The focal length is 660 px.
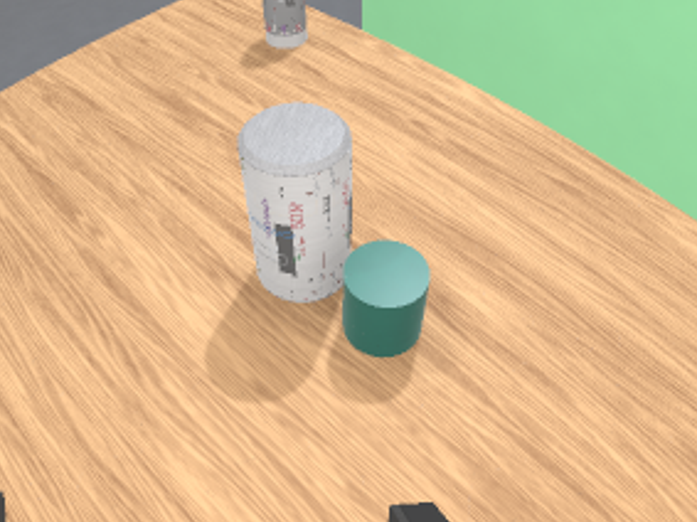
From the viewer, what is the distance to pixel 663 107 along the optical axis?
28.58 inches

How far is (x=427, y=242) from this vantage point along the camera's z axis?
1.586 feet

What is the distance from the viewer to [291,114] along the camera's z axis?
38.4 centimetres

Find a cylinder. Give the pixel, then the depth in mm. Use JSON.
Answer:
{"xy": [385, 296], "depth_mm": 384}

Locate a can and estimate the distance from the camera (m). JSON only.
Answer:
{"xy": [299, 198], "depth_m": 0.368}

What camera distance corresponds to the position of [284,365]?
414mm

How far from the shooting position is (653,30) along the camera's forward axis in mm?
678

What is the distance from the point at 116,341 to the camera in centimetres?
42.4

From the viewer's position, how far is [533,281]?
46.0 centimetres
